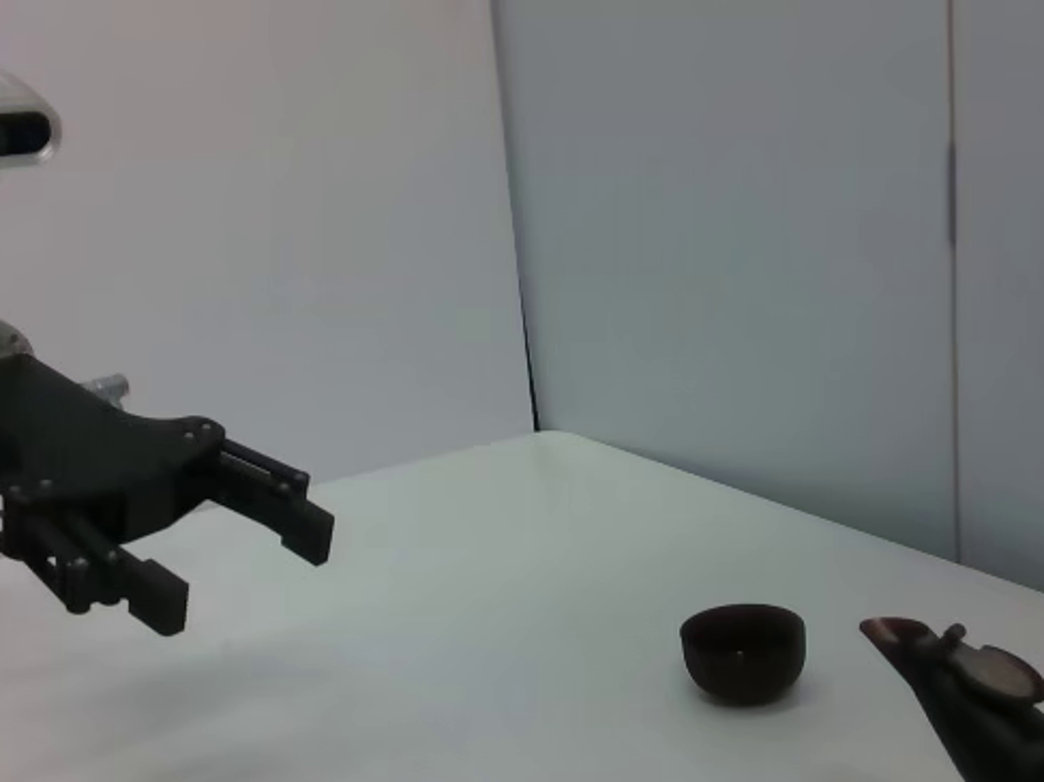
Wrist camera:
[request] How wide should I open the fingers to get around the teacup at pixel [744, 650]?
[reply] roughly 0.048 m
